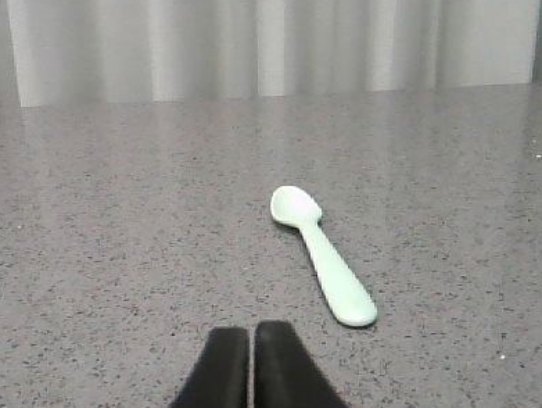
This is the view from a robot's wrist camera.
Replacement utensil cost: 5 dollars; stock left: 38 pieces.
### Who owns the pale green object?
I can't tell from the photo who owns it.

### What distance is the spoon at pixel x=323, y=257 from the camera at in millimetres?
391 mm

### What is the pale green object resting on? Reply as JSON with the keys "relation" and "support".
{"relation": "on", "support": "speckled grey-brown surface"}

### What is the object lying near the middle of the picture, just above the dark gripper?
It is a spoon.

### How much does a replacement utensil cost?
A replacement utensil costs 5 dollars.

